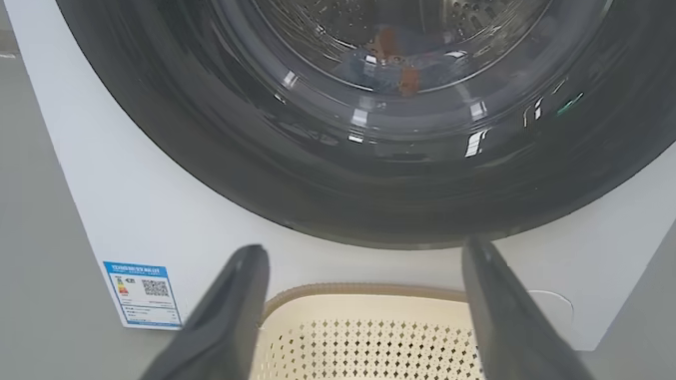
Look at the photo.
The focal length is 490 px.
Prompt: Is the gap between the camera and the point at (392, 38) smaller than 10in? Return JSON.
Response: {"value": false}

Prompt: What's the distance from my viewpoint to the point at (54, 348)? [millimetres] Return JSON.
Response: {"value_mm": 601}

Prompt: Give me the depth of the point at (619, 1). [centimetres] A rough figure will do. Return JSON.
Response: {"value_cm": 31}

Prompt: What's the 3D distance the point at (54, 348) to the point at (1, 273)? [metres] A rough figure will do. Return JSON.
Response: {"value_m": 0.17}

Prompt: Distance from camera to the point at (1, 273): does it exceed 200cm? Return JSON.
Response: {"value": false}

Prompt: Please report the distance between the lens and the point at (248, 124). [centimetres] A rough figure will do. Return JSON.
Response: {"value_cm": 39}

